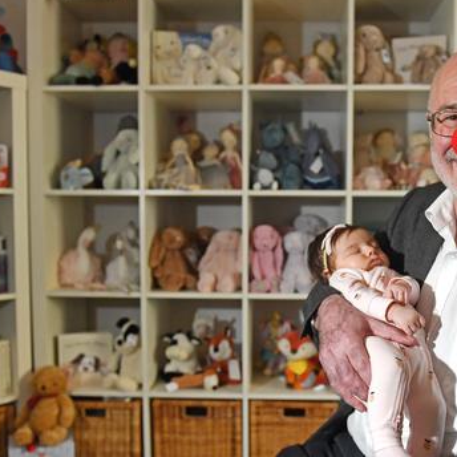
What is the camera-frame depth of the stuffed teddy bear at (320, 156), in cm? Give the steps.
Edge pixels: (314, 123), (314, 189)
Actual size across the line of sight ≈ 27.4 cm
Size in the image = 189 - 123 = 66 px
Focal length ≈ 450 px
Depth = focal length · actual size / size in the image = 450 · 27.4 / 66 = 186.8 cm
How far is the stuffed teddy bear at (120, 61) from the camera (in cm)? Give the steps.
Edge pixels: (120, 32), (123, 83)
Actual size across the line of sight ≈ 22.4 cm
Size in the image = √((123 - 120)² + (83 - 32)²) = 51 px
Depth = focal length · actual size / size in the image = 450 · 22.4 / 51 = 197.6 cm
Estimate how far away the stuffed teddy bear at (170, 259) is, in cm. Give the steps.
Edge pixels: (166, 227), (178, 291)
Actual size across the line of sight ≈ 27.0 cm
Size in the image = √((178 - 166)² + (291 - 227)²) = 65 px
Depth = focal length · actual size / size in the image = 450 · 27.0 / 65 = 186.9 cm
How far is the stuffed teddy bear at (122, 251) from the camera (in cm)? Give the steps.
Edge pixels: (129, 220), (129, 291)
Actual size across the line of sight ≈ 30.7 cm
Size in the image = 291 - 220 = 71 px
Depth = focal length · actual size / size in the image = 450 · 30.7 / 71 = 194.6 cm
